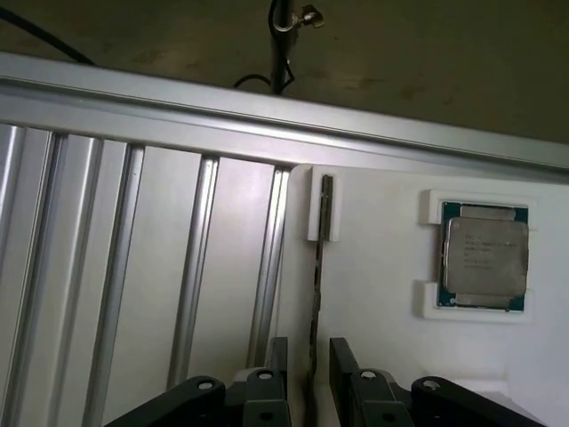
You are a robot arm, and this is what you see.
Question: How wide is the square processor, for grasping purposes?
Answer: 1.7 inches

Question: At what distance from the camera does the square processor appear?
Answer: 6.8 inches

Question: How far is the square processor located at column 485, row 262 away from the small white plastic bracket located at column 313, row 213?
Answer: 3.6 inches

